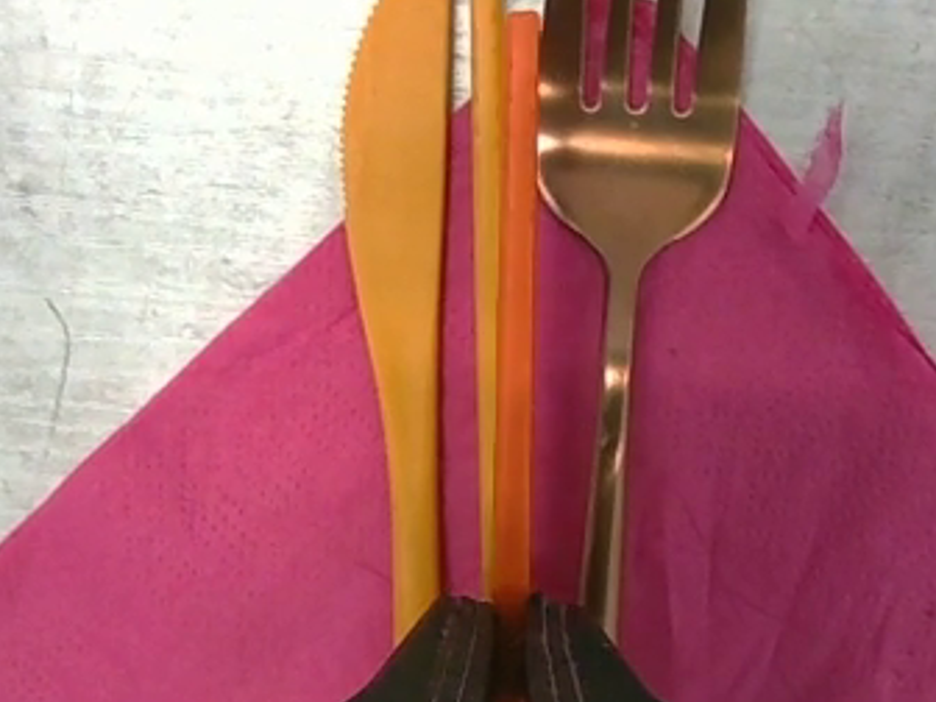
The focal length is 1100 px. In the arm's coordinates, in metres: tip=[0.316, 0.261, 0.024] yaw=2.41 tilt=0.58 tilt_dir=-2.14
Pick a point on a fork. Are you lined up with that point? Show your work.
Fork: at (633, 171)
Where the gripper would land: (491, 609)
Gap right in the image ~ 0.017 m
Gap up in the image ~ 0.057 m
Image right, in the arm's axes = (cos(yaw), sin(yaw)) = (cos(2.41), sin(2.41)) = (-0.744, 0.668)
Image up, in the arm's axes = (-sin(yaw), cos(yaw)) = (-0.668, -0.744)
Move = gap right * image right + gap up * image up = 0.017 * (-0.744, 0.668) + 0.057 * (-0.668, -0.744) = (-0.051, -0.031) m
Goal = tip + move = (0.316, 0.261) + (-0.051, -0.031) = (0.265, 0.230) m
Length of the move = sqrt((-0.051)**2 + (-0.031)**2) = 0.060 m
Lined up (within 0.02 m)? 0.060 >= 0.02, so no
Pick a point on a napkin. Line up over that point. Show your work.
Napkin: at (862, 600)
Where the gripper would land: (491, 609)
Gap right in the image ~ 0.053 m
Gap up in the image ~ -0.004 m
Image right, in the arm's axes = (cos(yaw), sin(yaw)) = (cos(2.41), sin(2.41)) = (-0.744, 0.668)
Image up, in the arm's axes = (-sin(yaw), cos(yaw)) = (-0.668, -0.744)
Move = gap right * image right + gap up * image up = 0.053 * (-0.744, 0.668) + (-0.004) * (-0.668, -0.744) = (-0.037, 0.038) m
Goal = tip + move = (0.316, 0.261) + (-0.037, 0.038) = (0.279, 0.299) m
Length of the move = sqrt((-0.037)**2 + 0.038**2) = 0.053 m
Lined up to begin with (within 0.02 m)? 0.053 >= 0.02, so no
